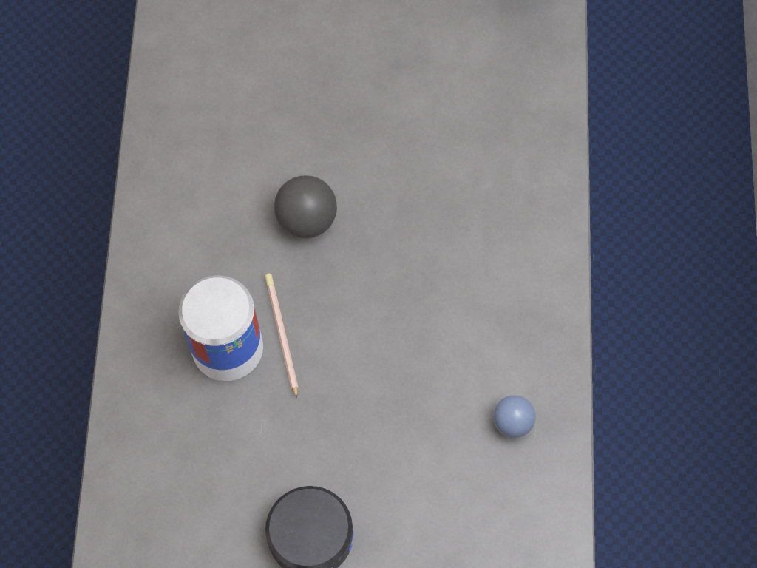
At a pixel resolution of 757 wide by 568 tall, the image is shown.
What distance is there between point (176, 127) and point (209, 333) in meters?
0.317

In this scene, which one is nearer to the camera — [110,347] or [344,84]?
[110,347]

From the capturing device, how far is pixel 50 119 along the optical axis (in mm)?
2520

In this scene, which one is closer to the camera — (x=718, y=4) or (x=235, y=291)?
(x=235, y=291)

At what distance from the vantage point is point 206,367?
1668mm

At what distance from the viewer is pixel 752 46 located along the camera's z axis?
2475mm

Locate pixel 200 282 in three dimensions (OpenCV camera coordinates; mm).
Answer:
(-176, -2, 1621)

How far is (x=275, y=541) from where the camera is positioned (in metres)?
1.591

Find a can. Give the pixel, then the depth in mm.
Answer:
(221, 328), 1601 mm

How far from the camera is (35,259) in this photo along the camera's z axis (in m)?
2.425

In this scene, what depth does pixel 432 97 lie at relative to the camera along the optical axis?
182.4cm

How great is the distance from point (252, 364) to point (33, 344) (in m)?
0.781

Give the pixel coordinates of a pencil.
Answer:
(282, 333)

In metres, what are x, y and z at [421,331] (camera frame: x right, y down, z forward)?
(0.045, 0.050, 1.712)

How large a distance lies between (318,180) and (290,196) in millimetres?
36

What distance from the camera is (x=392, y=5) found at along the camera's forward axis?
73.78 inches

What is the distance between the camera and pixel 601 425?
7.537 ft

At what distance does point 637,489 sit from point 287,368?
0.749 meters

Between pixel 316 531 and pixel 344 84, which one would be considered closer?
pixel 316 531
